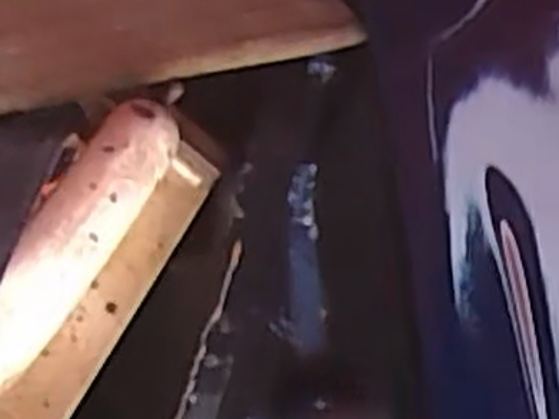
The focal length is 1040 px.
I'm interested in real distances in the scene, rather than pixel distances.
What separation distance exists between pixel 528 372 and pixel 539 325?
0.022 meters

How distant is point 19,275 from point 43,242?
0.014 m

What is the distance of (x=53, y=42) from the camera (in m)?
0.418

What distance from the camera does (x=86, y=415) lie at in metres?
0.376

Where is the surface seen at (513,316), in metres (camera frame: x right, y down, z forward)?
(0.097, 0.044, 0.430)

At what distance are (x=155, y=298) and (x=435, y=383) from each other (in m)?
0.118

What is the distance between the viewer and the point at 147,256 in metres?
0.419

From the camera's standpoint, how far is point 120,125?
371mm

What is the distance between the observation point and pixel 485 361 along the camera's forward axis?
42.0cm

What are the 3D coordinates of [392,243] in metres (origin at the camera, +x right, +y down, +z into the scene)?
(0.050, 0.015, 0.458)

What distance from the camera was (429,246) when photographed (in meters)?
0.447

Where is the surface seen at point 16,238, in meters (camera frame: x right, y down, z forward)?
(-0.084, 0.009, 0.331)

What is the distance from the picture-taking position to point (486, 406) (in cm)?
41.2

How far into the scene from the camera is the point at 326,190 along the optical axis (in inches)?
20.01

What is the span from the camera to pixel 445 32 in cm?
50.8
